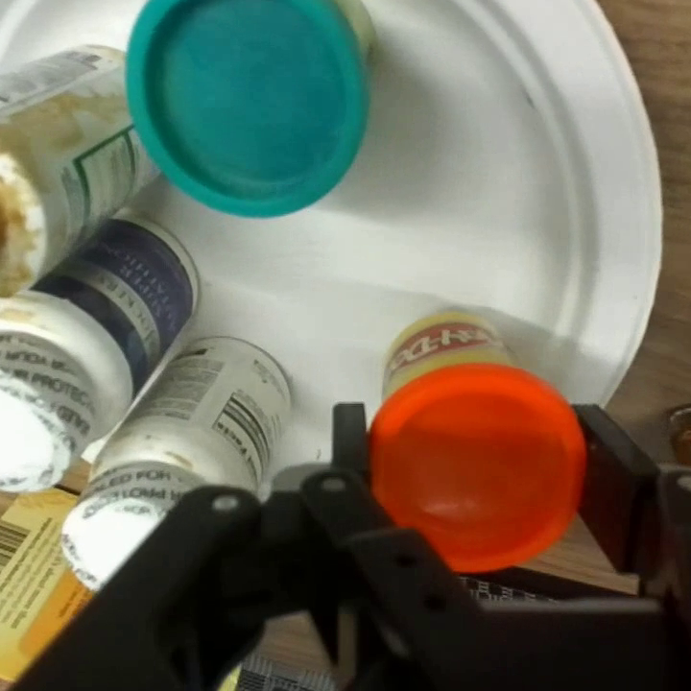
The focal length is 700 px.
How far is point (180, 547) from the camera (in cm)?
10.5
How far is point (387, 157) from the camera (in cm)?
20.0
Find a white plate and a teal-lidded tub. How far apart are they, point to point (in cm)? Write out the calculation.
White plate: pixel (491, 191), depth ≈ 19.8 cm
Teal-lidded tub: pixel (248, 107), depth ≈ 14.9 cm
Offset in the image plane ≈ 6.2 cm
Depth offset = 19.8 - 14.9 = 4.9 cm
Total distance = √(offset in the image plane² + depth offset²) = √(6.2² + 4.9²) = 7.9 cm
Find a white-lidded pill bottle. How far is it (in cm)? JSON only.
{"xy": [21, 183], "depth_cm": 13.9}
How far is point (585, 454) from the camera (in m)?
0.153
